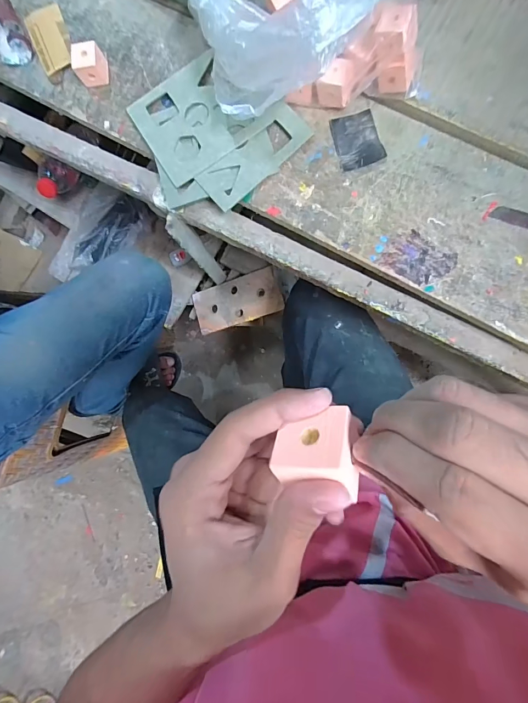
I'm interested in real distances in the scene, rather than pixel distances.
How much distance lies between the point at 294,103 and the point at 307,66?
12.4cm

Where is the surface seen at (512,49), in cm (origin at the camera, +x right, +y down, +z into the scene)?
(28.1, -34.2, 40.8)

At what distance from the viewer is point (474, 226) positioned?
0.396 m

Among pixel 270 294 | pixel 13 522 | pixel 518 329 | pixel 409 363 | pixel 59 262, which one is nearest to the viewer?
pixel 518 329

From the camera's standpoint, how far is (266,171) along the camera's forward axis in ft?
1.385

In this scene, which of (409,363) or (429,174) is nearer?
(429,174)

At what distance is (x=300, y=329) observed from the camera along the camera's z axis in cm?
55.7

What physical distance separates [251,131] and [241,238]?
120 millimetres

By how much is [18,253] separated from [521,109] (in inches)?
47.38

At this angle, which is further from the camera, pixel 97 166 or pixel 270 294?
pixel 270 294

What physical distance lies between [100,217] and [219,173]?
47.5cm

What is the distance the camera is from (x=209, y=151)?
0.428 m

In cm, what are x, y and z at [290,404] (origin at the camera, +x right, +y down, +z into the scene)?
(1.1, 2.3, 15.4)

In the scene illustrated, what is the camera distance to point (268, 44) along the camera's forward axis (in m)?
0.307

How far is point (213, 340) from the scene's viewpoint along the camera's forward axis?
41.34 inches

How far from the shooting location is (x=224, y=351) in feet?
3.506

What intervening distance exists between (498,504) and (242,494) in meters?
0.116

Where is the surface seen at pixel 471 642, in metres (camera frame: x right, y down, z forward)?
(0.118, 0.166, 0.206)

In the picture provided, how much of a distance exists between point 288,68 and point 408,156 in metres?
0.172

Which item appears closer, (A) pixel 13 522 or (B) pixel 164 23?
(B) pixel 164 23

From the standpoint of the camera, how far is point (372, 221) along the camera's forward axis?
409 mm

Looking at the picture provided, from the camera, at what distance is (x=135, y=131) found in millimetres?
446

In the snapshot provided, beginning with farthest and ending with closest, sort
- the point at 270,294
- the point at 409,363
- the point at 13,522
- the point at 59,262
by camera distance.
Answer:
the point at 13,522 > the point at 409,363 > the point at 59,262 > the point at 270,294
